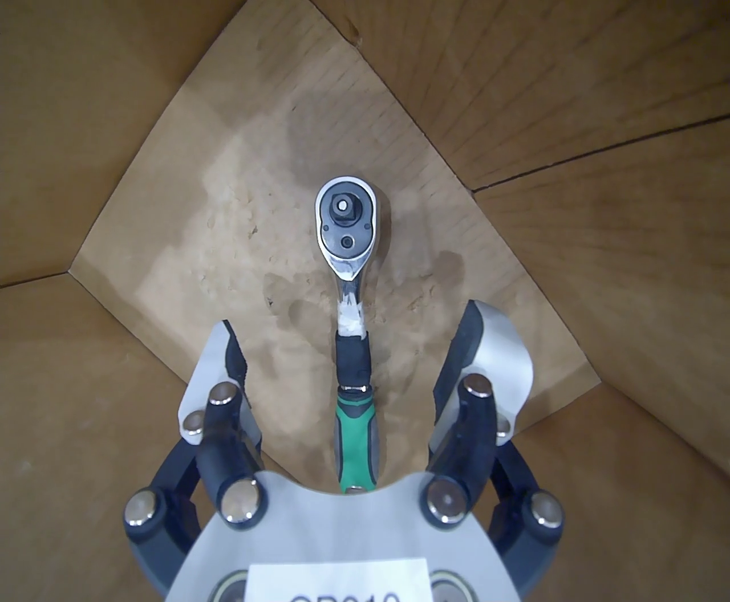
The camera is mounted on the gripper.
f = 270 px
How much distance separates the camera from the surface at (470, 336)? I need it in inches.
3.8 in
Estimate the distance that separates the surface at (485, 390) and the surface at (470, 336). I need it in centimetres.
2.1 cm
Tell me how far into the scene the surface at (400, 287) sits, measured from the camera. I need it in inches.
6.6 in
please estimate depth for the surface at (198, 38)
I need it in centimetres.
14.0 cm
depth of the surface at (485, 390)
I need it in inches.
3.2 in
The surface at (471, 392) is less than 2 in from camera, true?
No
